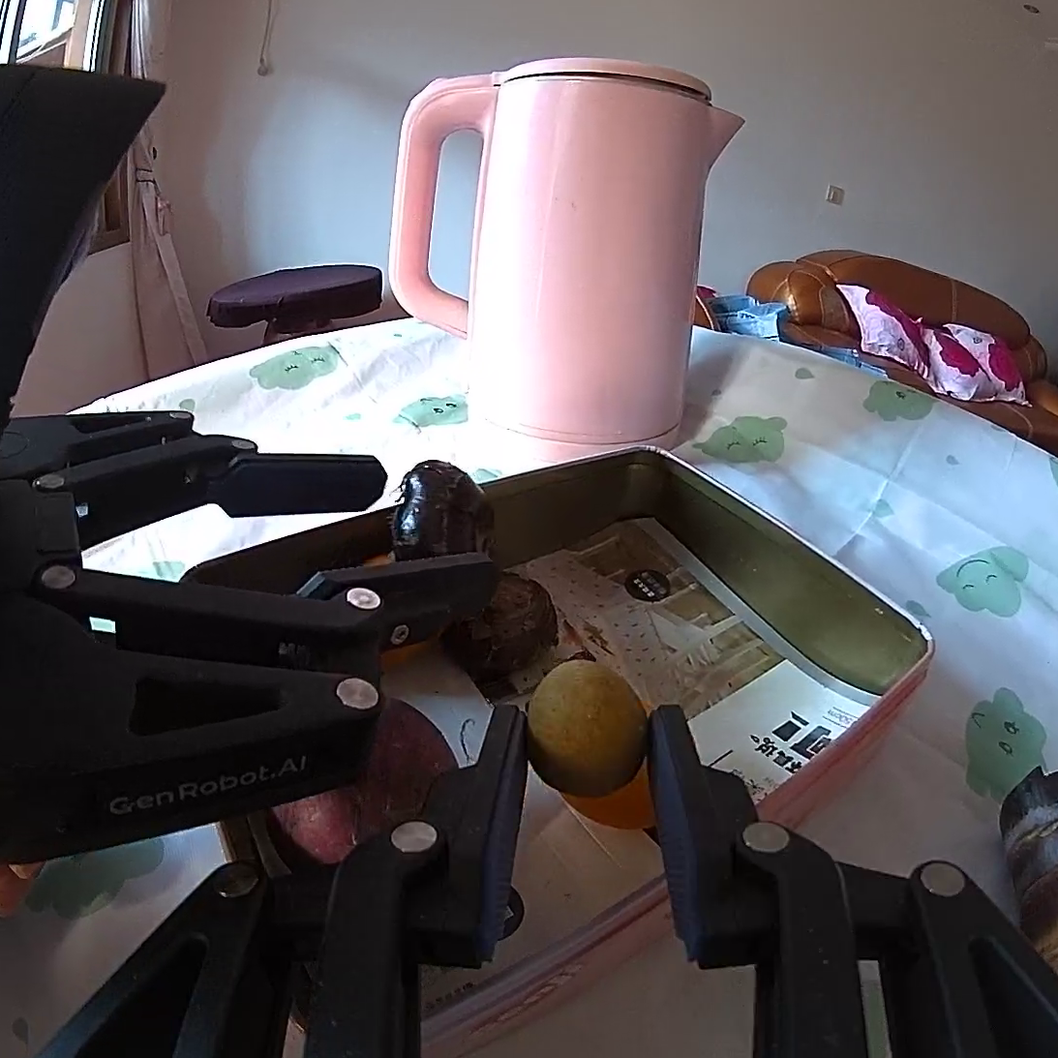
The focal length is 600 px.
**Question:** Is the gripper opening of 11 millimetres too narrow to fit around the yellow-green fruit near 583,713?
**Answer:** Yep.

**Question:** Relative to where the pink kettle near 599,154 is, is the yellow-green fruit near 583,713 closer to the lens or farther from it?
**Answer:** Closer.

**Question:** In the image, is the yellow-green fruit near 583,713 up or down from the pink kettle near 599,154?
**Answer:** Down.

